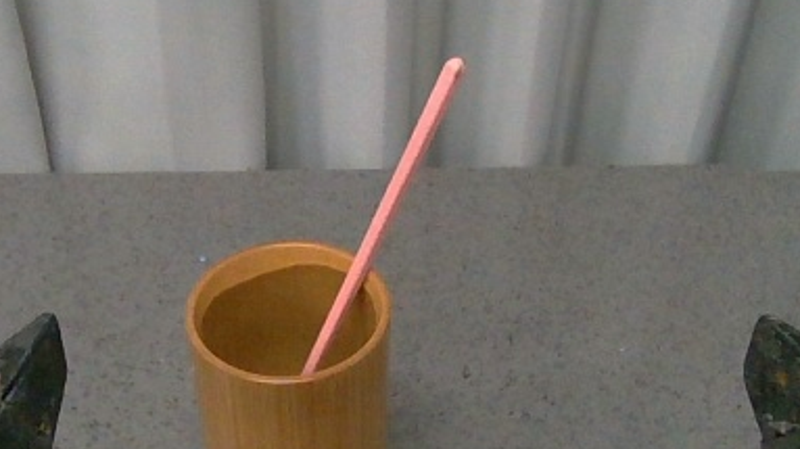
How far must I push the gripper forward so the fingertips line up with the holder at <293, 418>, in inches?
approx. 5.6 inches
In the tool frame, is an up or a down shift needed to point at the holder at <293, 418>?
down
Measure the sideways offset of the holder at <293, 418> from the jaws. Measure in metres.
0.018 metres left
